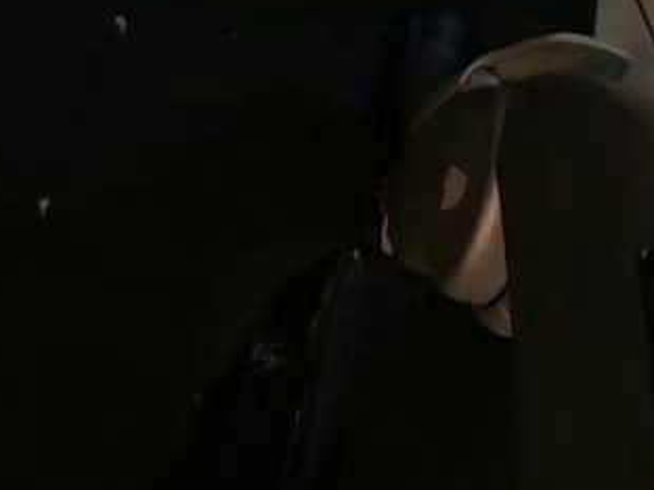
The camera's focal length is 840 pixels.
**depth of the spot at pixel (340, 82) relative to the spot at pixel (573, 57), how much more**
0.279 metres

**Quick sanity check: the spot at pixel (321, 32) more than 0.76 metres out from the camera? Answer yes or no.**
No

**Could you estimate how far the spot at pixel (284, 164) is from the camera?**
0.630 metres

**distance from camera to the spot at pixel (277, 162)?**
0.630 metres

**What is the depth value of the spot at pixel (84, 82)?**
0.607 metres

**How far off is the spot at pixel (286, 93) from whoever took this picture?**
0.613 metres

